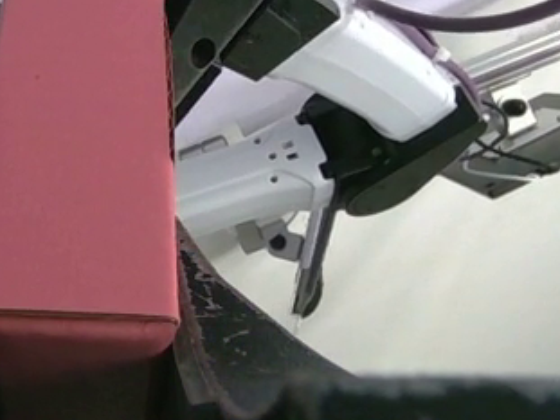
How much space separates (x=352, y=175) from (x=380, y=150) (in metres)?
0.03

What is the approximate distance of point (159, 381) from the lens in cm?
8.9

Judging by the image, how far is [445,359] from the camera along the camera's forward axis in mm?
1988

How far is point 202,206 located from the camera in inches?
22.80

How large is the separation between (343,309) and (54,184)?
162.5 cm

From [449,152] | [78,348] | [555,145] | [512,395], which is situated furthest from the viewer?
[555,145]

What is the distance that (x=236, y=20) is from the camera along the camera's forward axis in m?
0.24

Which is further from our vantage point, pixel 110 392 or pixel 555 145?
pixel 555 145

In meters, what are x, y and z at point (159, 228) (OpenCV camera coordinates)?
(-0.014, 0.002, 0.089)

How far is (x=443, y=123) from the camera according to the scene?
1.838 ft

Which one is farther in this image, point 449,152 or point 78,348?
point 449,152

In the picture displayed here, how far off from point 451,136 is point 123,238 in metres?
0.49

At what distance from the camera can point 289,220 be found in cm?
107.7

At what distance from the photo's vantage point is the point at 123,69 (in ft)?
0.34

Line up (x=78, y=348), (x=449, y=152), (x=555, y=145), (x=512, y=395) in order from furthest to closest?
(x=555, y=145), (x=449, y=152), (x=78, y=348), (x=512, y=395)

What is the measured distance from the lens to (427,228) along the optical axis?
1.56 metres

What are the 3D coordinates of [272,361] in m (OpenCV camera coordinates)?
(-0.001, 0.015, 0.081)

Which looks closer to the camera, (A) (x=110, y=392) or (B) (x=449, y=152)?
(A) (x=110, y=392)

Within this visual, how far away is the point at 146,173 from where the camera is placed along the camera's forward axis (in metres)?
0.09

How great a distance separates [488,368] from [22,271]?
210.2 centimetres

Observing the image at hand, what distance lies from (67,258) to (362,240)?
1.46m

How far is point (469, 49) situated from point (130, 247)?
0.97 meters

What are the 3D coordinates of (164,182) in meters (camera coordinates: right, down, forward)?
(-0.014, -0.003, 0.093)
